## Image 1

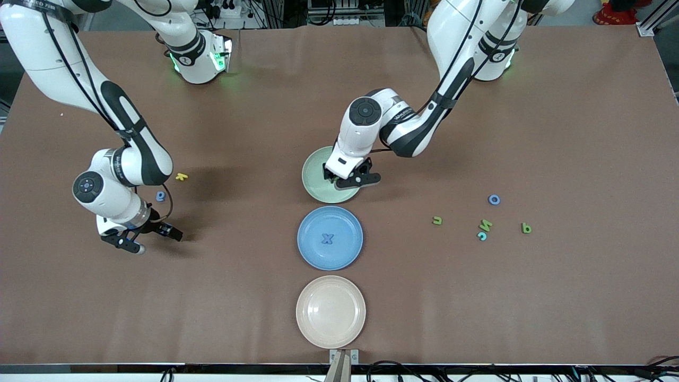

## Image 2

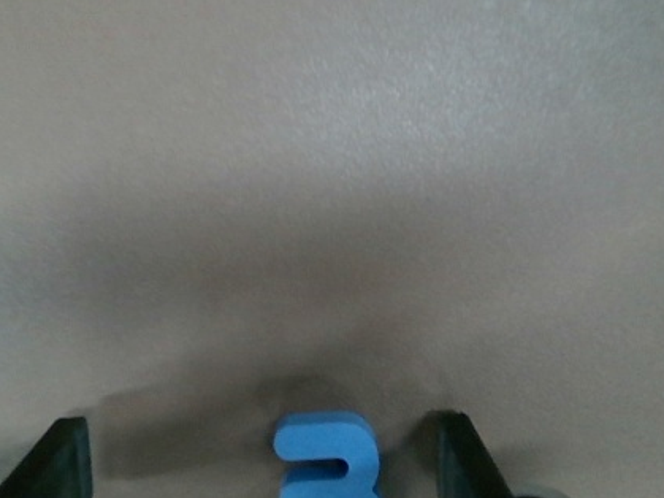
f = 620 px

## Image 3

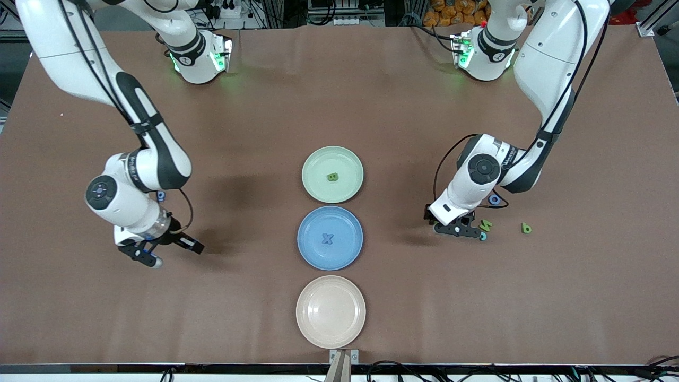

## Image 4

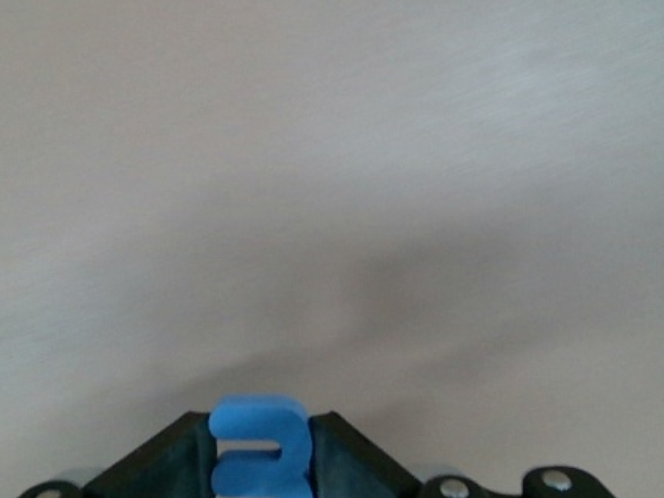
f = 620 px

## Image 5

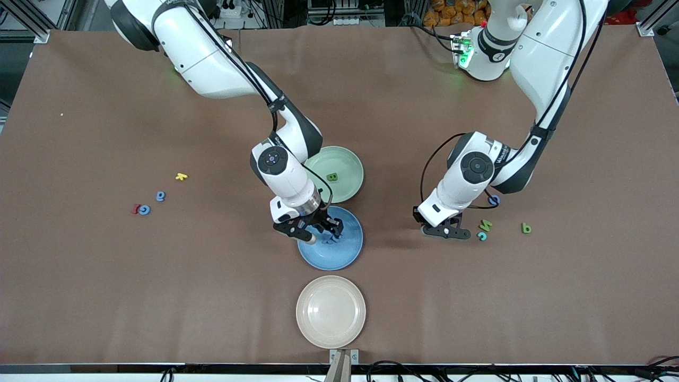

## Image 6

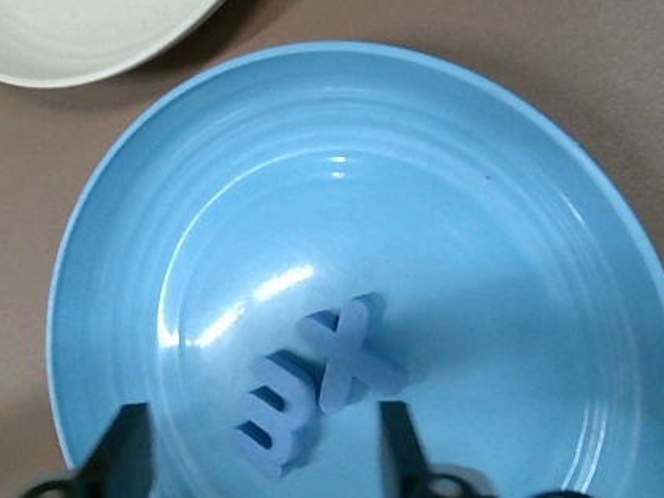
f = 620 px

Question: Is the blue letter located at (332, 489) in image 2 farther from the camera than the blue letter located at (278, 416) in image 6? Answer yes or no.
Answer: no

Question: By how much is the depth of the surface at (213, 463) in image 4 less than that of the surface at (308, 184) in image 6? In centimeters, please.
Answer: 4.7 cm

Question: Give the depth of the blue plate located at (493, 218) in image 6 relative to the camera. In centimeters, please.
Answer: 17.8 cm

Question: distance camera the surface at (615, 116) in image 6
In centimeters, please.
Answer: 17.2 cm

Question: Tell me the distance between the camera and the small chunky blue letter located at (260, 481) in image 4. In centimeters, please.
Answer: 14.4 cm

